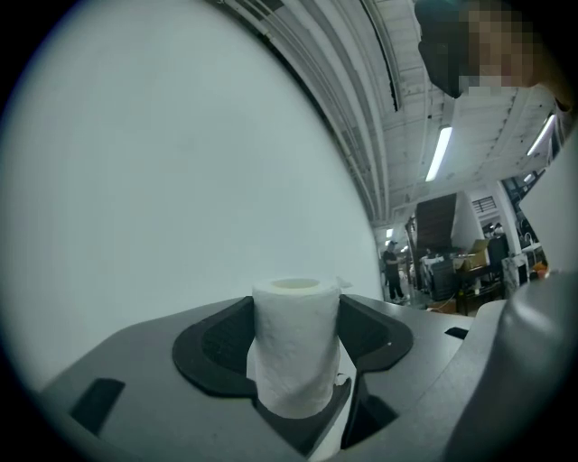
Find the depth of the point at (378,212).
120.9 inches
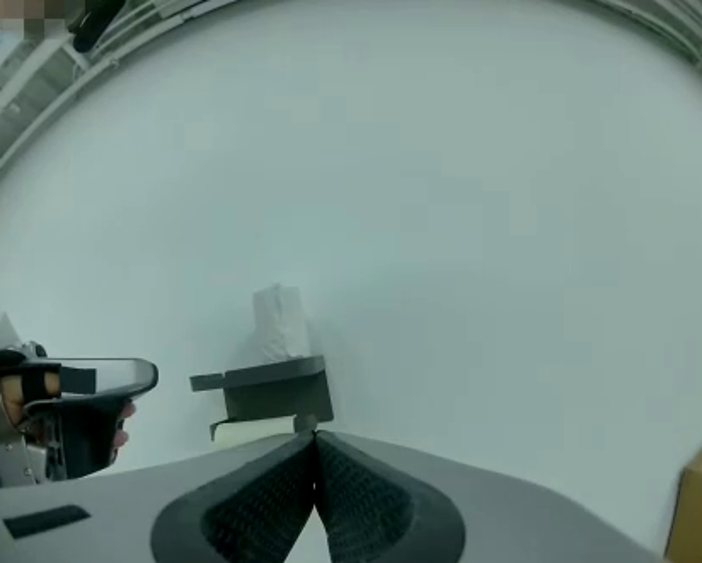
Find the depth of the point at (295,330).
12.2 inches
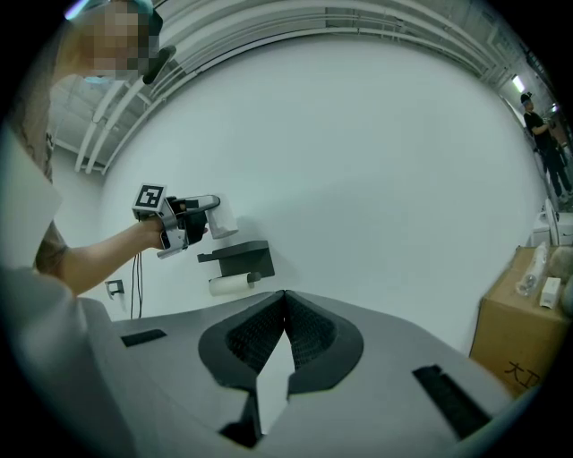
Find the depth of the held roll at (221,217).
11.9 inches
